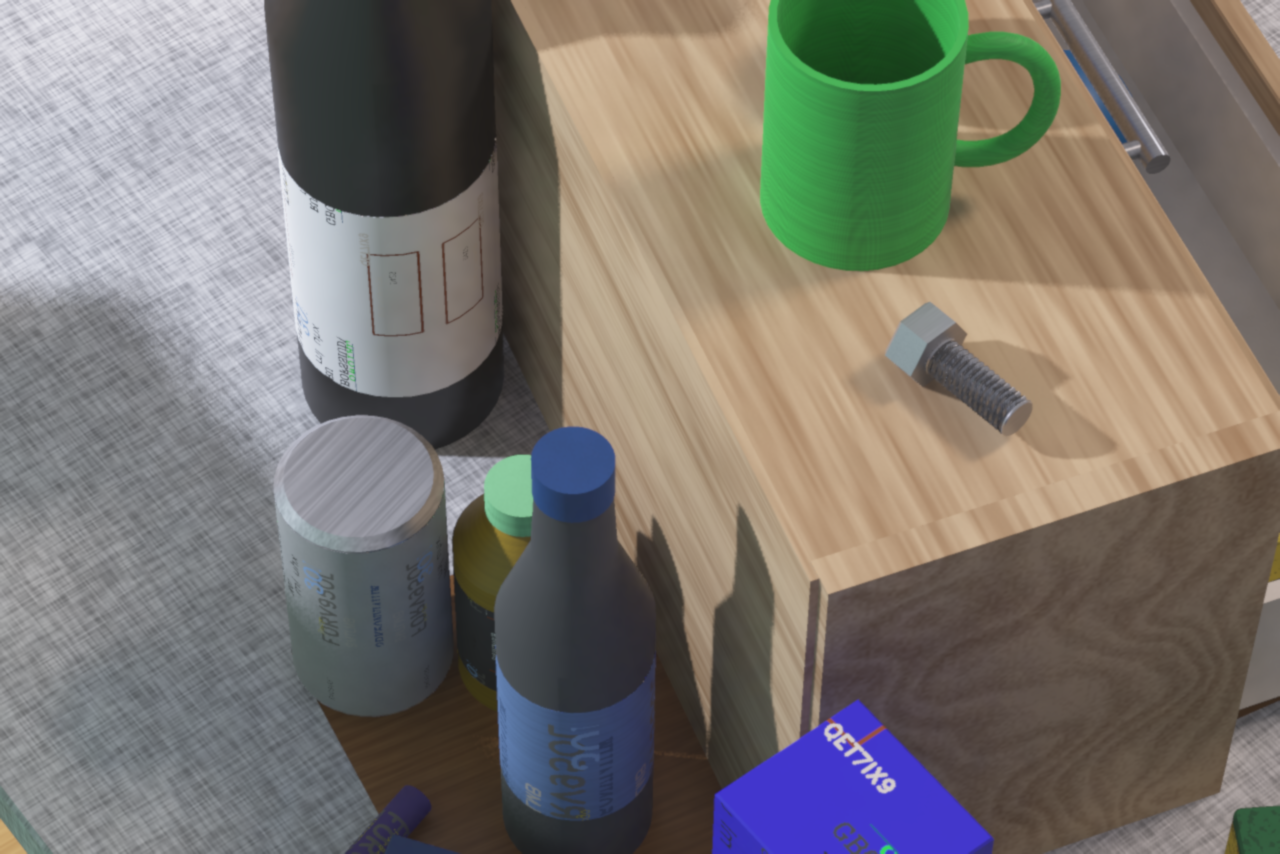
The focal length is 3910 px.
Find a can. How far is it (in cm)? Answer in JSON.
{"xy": [365, 564], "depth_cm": 149.7}
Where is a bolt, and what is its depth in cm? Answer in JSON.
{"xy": [956, 368], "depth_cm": 138.0}
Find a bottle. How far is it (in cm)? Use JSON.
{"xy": [575, 664], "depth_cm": 142.8}
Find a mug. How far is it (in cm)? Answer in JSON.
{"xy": [882, 140], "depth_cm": 137.4}
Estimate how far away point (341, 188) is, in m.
1.535
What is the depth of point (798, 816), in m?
1.305
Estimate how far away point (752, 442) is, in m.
1.381
